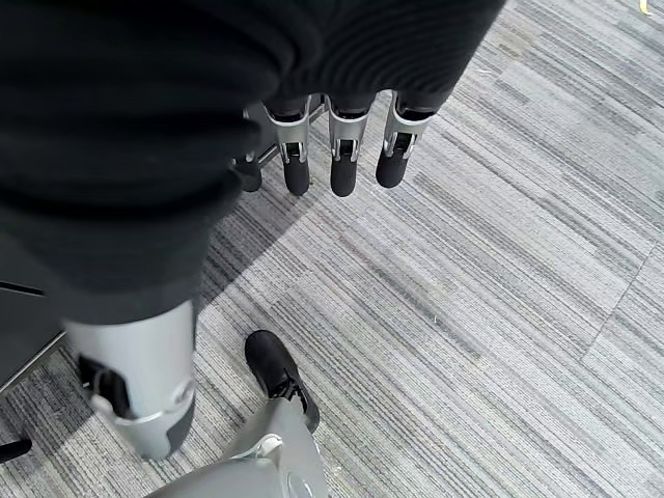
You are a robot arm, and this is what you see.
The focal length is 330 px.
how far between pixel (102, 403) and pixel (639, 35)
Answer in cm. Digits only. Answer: 123.2
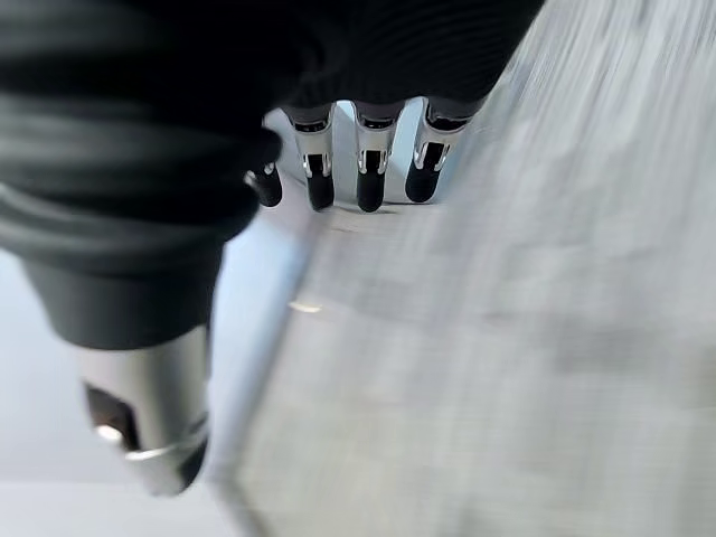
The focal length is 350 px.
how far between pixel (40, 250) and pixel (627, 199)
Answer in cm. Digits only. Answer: 87.7
